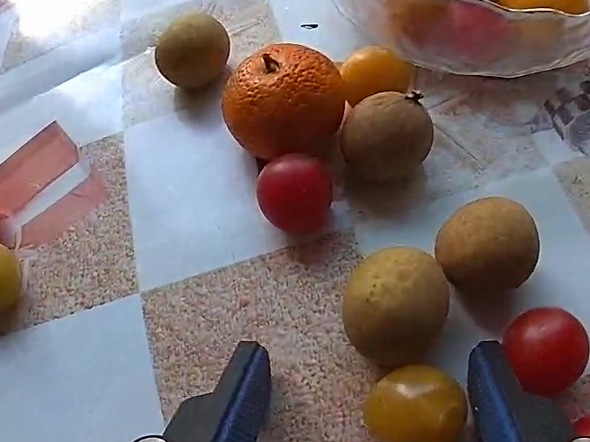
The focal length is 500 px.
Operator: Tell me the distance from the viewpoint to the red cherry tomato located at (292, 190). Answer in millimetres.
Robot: 131 millimetres.
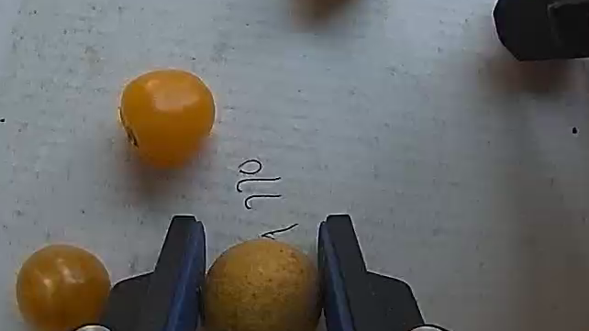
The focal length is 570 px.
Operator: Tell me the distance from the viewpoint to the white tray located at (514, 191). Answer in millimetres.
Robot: 132 millimetres.
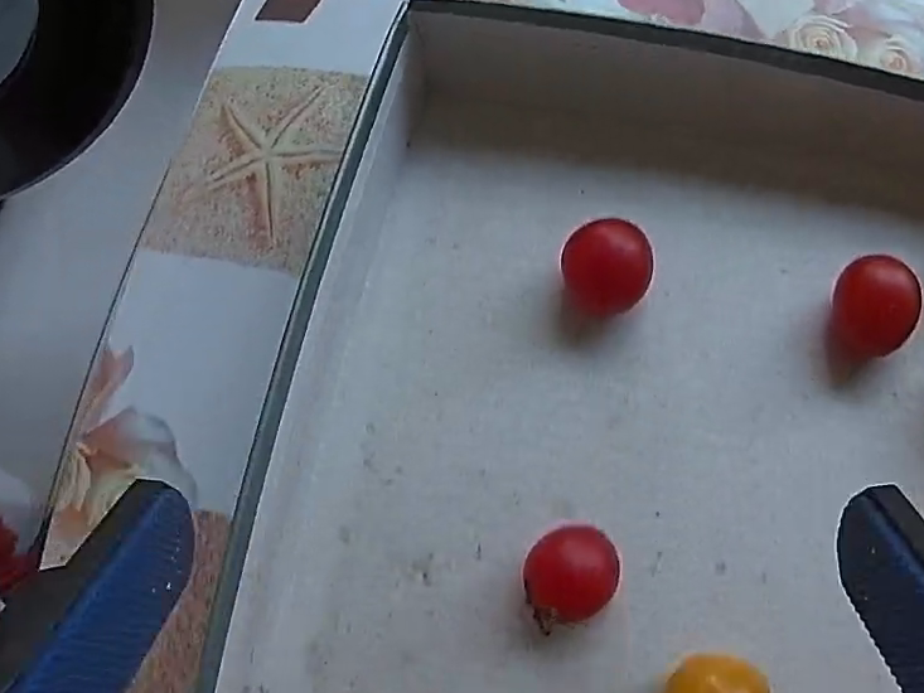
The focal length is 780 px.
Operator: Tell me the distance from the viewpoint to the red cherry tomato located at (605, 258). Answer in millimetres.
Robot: 173 millimetres.
